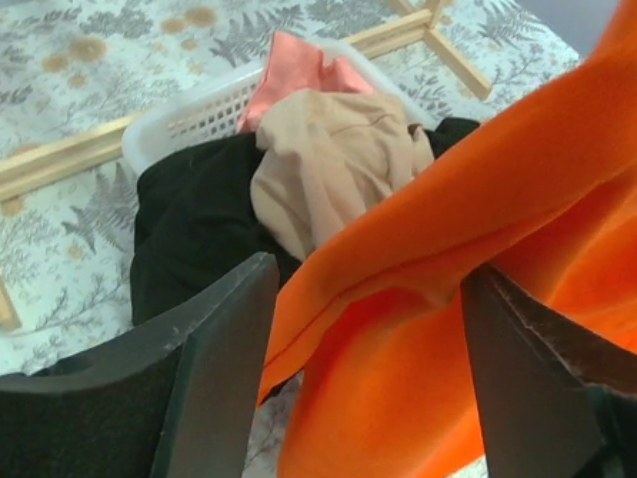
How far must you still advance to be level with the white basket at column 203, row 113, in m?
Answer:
about 0.327 metres
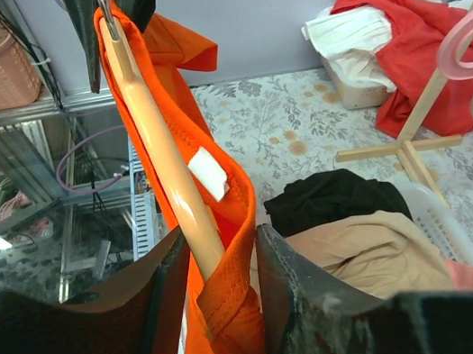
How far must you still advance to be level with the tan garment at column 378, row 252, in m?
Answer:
about 0.150 metres
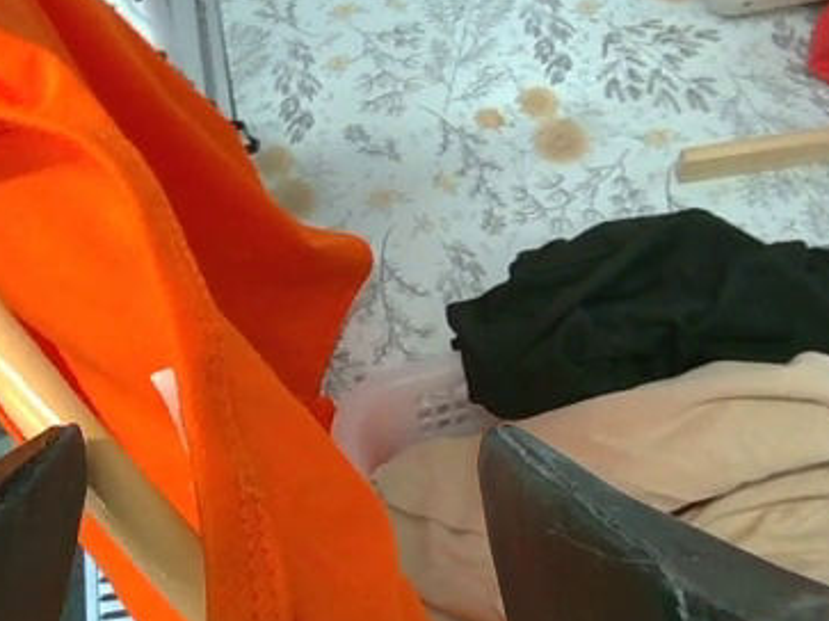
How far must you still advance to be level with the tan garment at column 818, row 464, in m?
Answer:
about 0.107 metres
